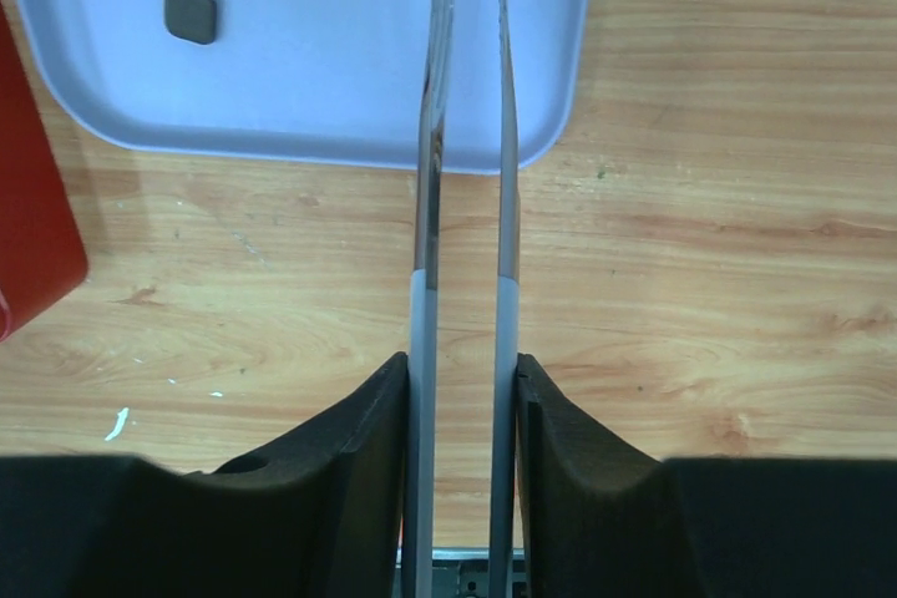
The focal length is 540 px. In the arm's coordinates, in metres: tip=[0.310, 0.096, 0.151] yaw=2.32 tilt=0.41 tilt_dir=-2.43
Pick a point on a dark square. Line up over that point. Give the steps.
Dark square: pixel (188, 31)
Spot straight below the gripper: (470, 218)
Gap right in the picture ~ -0.113 m
Gap up in the picture ~ 0.084 m
Picture right, in the arm's axes = (cos(yaw), sin(yaw)) = (cos(2.32), sin(2.32)) = (-0.681, 0.732)
Picture up, in the arm's axes = (-sin(yaw), cos(yaw)) = (-0.732, -0.681)
Move = gap right * picture right + gap up * picture up = -0.113 * (-0.681, 0.732) + 0.084 * (-0.732, -0.681) = (0.015, -0.140) m
Goal = tip + move = (0.310, 0.096) + (0.015, -0.140) = (0.325, -0.044) m
Distance to move = sqrt(0.015**2 + (-0.140)**2) = 0.141 m
Lined up before moving (within 0.02 m)? 0.141 >= 0.02, so no
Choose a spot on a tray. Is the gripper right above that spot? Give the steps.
Tray: pixel (298, 90)
Spot straight below the gripper: (470, 218)
Gap right in the picture ~ -0.075 m
Gap up in the picture ~ 0.060 m
Picture right, in the arm's axes = (cos(yaw), sin(yaw)) = (cos(2.32), sin(2.32)) = (-0.681, 0.732)
Picture up, in the arm's axes = (-sin(yaw), cos(yaw)) = (-0.732, -0.681)
Move = gap right * picture right + gap up * picture up = -0.075 * (-0.681, 0.732) + 0.060 * (-0.732, -0.681) = (0.007, -0.096) m
Goal = tip + move = (0.310, 0.096) + (0.007, -0.096) = (0.317, 0.000) m
Distance to move = sqrt(0.007**2 + (-0.096)**2) = 0.096 m
Lined up (within 0.02 m)? 0.096 >= 0.02, so no
